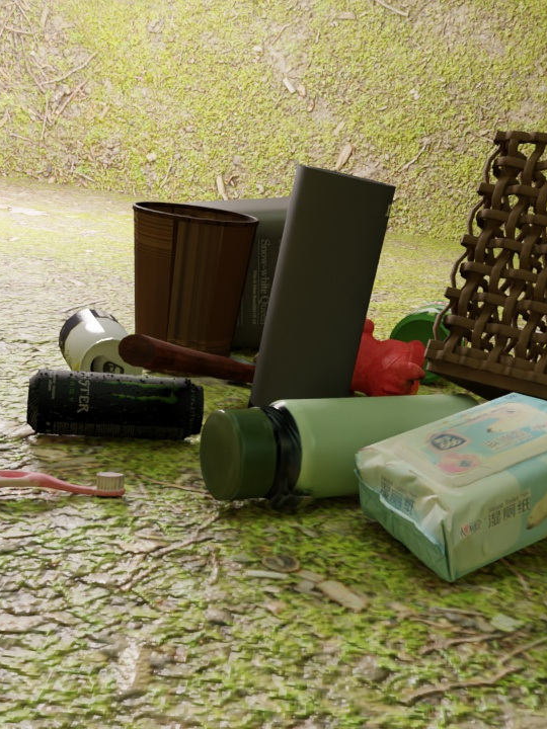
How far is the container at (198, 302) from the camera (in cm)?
99.9
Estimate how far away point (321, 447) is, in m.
0.67
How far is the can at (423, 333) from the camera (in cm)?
114.4
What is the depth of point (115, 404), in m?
0.73
